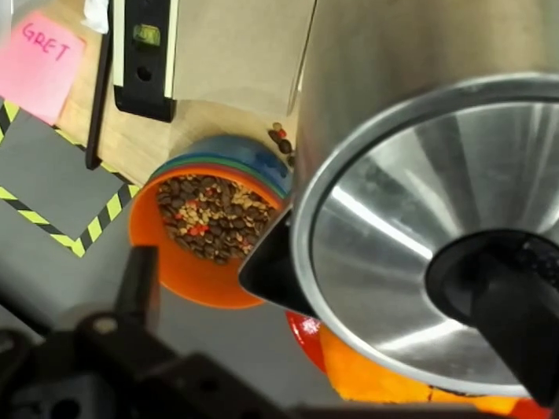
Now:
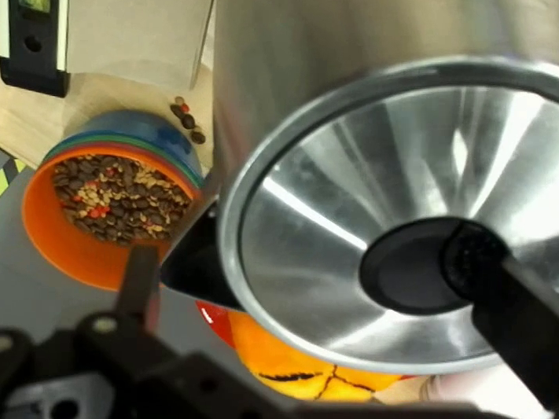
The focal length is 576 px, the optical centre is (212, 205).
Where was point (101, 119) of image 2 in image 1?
[203, 143]
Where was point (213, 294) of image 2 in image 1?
[289, 299]
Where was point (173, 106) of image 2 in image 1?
[271, 131]
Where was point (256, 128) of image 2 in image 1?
[328, 140]
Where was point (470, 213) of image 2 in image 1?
[537, 227]
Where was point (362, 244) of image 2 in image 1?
[427, 253]
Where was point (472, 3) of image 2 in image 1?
[542, 24]
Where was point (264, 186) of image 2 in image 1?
[333, 195]
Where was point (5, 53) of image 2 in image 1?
[119, 82]
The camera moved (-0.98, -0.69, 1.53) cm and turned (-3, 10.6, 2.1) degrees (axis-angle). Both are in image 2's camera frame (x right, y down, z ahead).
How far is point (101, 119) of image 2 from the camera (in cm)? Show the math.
Match in image 1: (203, 143)
Lens distortion: small
Corrected for the turn = (203, 143) rotated by (3, -10.6, -2.1) degrees = (91, 113)
Shift in x = 91 - 101 = -10 px
Pixels from centre = 91 - 212 = -121 px
Depth = (focal length * move right - pixels from centre * move ahead) / shift = (576 * (-0.98) - (-121) * 1.53) / (-10) = (-564.48 - (-185.13)) / (-10) = -379.35 / (-10) = 37.9 cm
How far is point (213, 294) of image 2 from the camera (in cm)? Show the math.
Match in image 1: (289, 299)
Lens distortion: small
Corrected for the turn = (289, 299) rotated by (3, -10.6, -2.1) degrees = (185, 267)
Shift in x = 185 - 213 = -28 px
Pixels from centre = 185 - 212 = -27 px
Depth = (focal length * move right - pixels from centre * move ahead) / shift = (576 * (-0.98) - (-27) * 1.53) / (-28) = (-564.48 - (-41.31)) / (-28) = -523.17 / (-28) = 18.7 cm
